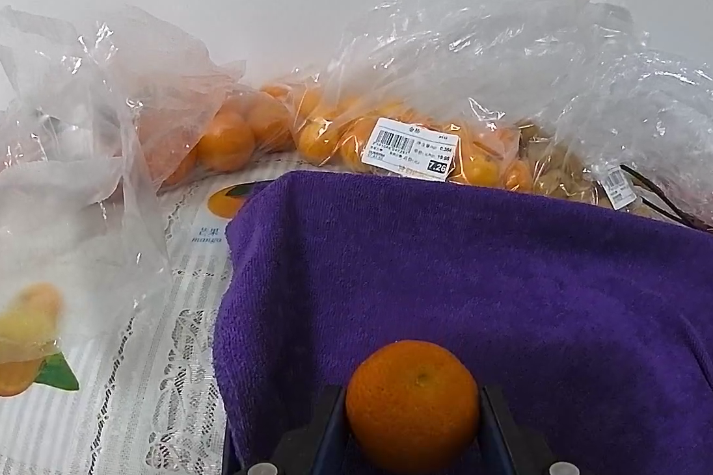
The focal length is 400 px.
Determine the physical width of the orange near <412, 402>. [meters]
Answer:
0.036 meters
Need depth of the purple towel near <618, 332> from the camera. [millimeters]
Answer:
194 millimeters
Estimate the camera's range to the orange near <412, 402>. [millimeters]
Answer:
101 millimeters
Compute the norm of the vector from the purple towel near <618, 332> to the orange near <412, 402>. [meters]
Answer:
0.146 meters
